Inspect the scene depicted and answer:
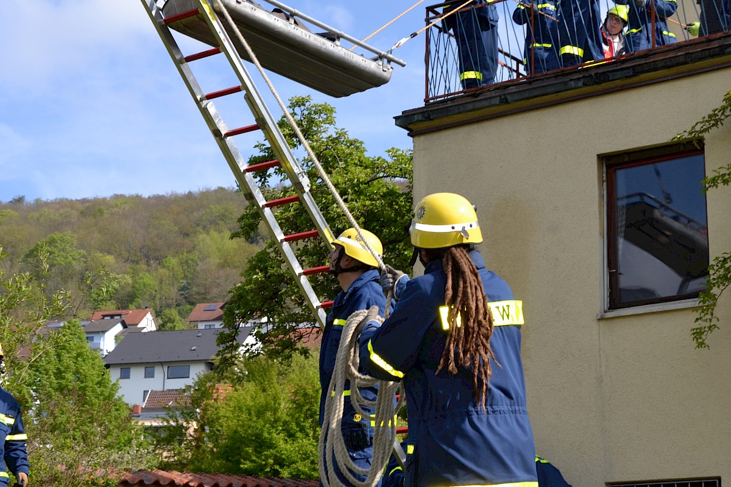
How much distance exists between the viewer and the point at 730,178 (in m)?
6.66

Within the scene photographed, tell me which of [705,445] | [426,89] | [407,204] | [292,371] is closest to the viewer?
[705,445]

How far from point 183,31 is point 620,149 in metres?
3.56

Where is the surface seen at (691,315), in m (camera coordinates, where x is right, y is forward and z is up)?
(2.39, 6.88, -0.53)

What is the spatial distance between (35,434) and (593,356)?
5.95 metres

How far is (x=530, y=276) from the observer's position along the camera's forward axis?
7.72m

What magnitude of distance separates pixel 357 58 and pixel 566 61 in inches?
73.1

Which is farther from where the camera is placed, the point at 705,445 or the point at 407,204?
the point at 407,204

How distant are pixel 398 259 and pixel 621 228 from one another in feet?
23.7

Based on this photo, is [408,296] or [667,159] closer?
[408,296]

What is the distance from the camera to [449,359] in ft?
11.2

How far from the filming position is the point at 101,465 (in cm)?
1066

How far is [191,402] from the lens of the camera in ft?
91.9

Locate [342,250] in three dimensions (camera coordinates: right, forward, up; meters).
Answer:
(-0.14, 5.60, -0.04)

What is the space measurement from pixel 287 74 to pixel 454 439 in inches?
198

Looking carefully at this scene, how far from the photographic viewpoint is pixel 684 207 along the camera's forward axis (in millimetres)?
7273

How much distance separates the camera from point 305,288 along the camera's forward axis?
283 inches

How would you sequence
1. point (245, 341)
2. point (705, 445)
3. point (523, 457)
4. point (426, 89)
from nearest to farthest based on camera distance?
1. point (523, 457)
2. point (705, 445)
3. point (426, 89)
4. point (245, 341)

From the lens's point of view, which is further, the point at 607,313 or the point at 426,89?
the point at 426,89

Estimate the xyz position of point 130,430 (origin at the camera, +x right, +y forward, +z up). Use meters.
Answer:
(-7.39, 29.44, -5.86)

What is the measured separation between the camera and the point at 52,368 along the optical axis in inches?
1628

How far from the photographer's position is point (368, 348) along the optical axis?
3613mm

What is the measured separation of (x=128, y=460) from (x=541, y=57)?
1042cm
